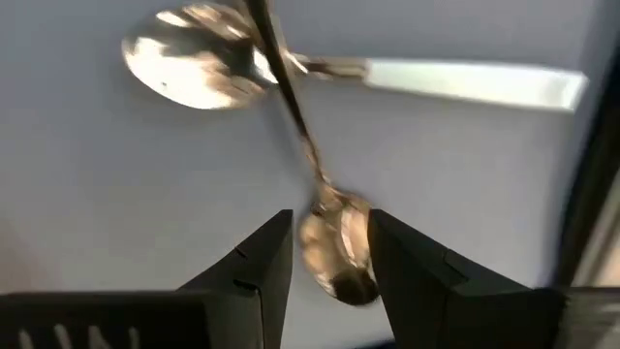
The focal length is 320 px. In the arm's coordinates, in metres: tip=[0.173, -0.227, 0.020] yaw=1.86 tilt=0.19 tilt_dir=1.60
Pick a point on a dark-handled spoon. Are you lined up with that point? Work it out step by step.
Dark-handled spoon: at (333, 254)
Where the gripper would land: (324, 196)
Offset right in the picture ≈ 0.004 m
Offset up in the picture ≈ -0.026 m
Picture right, in the arm's axes = (cos(yaw), sin(yaw)) = (cos(1.86), sin(1.86)) = (-0.285, 0.958)
Picture up, in the arm's axes = (-sin(yaw), cos(yaw)) = (-0.958, -0.285)
Move = offset right × picture right + offset up × picture up = 0.004 × (-0.285, 0.958) + (-0.026) × (-0.958, -0.285) = (0.024, 0.011) m
Target = tip + move = (0.173, -0.227) + (0.024, 0.011) = (0.197, -0.216) m
Length of the move = √(0.024² + 0.011²) = 0.026 m
Lined up (within 0.02 m)? 0.026 ≥ 0.02, so no
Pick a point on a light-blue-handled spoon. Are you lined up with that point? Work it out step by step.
Light-blue-handled spoon: at (461, 81)
Where the gripper would land: (324, 196)
Offset right in the picture ≈ 0.049 m
Offset up in the picture ≈ 0.046 m
Picture right, in the arm's axes = (cos(yaw), sin(yaw)) = (cos(1.86), sin(1.86)) = (-0.285, 0.958)
Picture up, in the arm's axes = (-sin(yaw), cos(yaw)) = (-0.958, -0.285)
Move = offset right × picture right + offset up × picture up = 0.049 × (-0.285, 0.958) + 0.046 × (-0.958, -0.285) = (-0.058, 0.034) m
Target = tip + move = (0.173, -0.227) + (-0.058, 0.034) = (0.115, -0.193) m
Length of the move = √((-0.058)² + 0.034²) = 0.067 m
Lined up (within 0.02 m)? 0.067 ≥ 0.02, so no
